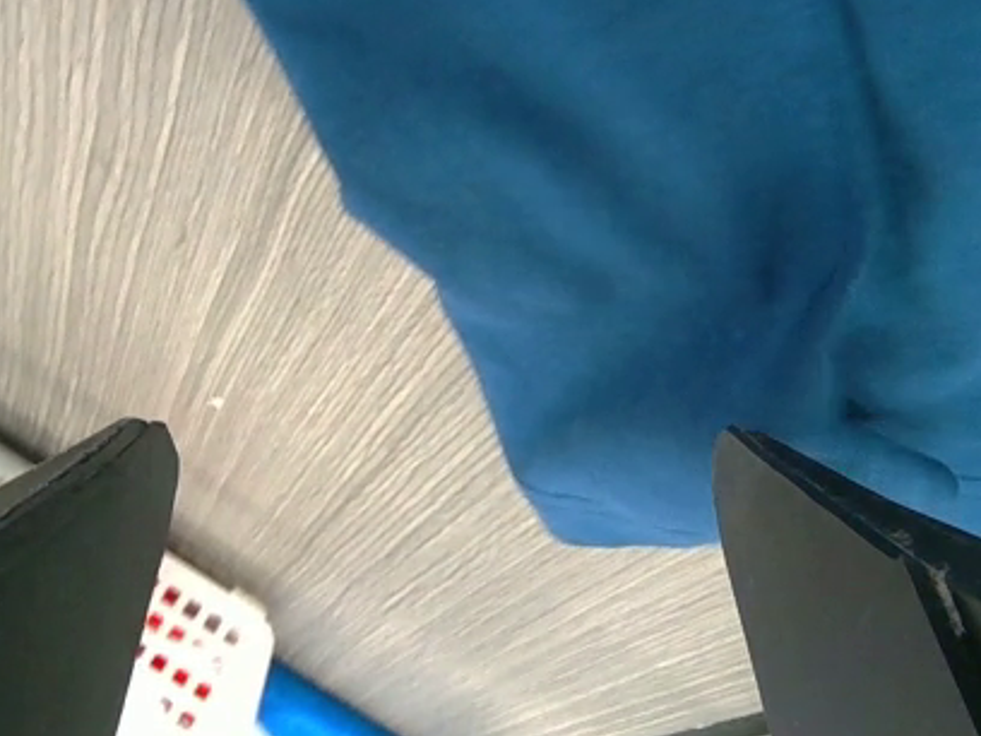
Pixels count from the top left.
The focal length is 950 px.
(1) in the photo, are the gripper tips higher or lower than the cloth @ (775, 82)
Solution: lower
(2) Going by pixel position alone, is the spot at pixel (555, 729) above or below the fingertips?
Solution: below
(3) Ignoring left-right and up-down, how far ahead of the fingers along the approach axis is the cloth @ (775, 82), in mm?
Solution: about 48 mm
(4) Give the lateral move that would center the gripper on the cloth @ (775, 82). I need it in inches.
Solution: 2.2 in right
